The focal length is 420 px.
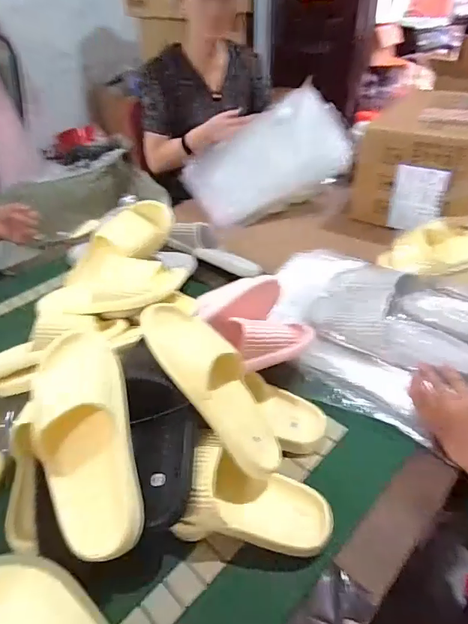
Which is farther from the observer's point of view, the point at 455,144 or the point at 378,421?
the point at 455,144

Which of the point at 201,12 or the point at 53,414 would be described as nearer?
the point at 53,414

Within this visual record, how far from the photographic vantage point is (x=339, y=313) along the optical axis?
72.1cm

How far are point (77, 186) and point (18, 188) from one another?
0.180 meters

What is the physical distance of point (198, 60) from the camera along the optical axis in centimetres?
130.3

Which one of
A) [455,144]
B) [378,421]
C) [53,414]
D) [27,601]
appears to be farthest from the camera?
[455,144]

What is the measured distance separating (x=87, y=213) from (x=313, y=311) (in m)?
1.051

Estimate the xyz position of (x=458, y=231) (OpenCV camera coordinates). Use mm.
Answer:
(486, -174, 908)

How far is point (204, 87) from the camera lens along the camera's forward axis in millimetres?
1349

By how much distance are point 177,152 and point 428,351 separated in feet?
3.309

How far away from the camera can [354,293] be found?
2.421 feet

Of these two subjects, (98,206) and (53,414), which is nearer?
(53,414)

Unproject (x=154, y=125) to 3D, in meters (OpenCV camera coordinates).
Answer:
(-0.265, -0.622, 1.399)

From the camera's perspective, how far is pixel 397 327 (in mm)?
673

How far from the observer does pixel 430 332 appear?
66.5cm

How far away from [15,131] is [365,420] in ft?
7.391

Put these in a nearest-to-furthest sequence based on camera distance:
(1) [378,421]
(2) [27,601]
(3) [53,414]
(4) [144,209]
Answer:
1. (2) [27,601]
2. (3) [53,414]
3. (1) [378,421]
4. (4) [144,209]

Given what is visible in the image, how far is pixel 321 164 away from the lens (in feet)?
3.688

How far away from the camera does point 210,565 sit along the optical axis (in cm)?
47.8

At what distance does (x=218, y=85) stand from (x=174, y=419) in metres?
1.203

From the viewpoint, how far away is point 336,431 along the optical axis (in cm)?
60.7

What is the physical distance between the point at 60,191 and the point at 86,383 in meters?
1.140

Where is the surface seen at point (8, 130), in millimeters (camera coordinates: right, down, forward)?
(-1131, -911, 2109)
